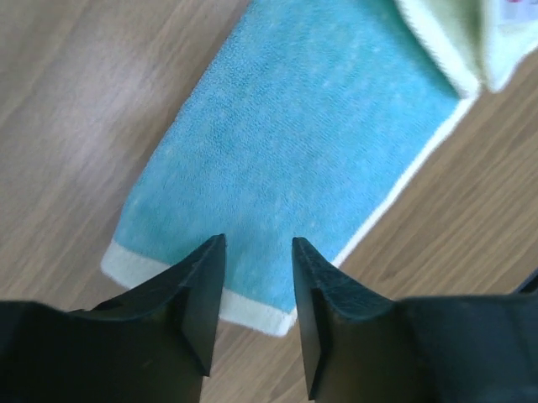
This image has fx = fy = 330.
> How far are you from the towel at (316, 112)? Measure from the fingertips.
Looks like 0.072 m.
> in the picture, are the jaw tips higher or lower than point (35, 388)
In the picture, the jaw tips appear higher than point (35, 388).
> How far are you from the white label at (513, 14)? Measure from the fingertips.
Looks like 0.168 m.
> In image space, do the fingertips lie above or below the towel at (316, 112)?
In the picture, the fingertips are below the towel at (316, 112).
